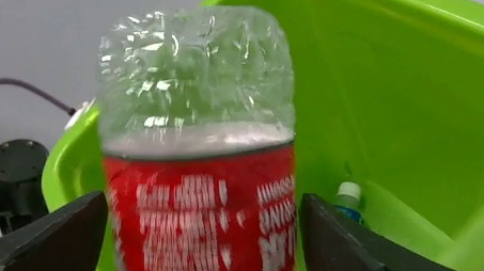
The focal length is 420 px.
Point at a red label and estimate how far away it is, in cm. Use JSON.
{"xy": [204, 227], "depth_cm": 12.3}
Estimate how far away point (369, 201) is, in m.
0.575
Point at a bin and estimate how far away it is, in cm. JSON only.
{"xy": [423, 99], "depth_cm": 34.3}
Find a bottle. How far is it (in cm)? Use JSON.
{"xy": [194, 96], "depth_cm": 12.8}
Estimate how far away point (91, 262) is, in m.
0.132
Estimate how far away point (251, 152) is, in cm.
12.5
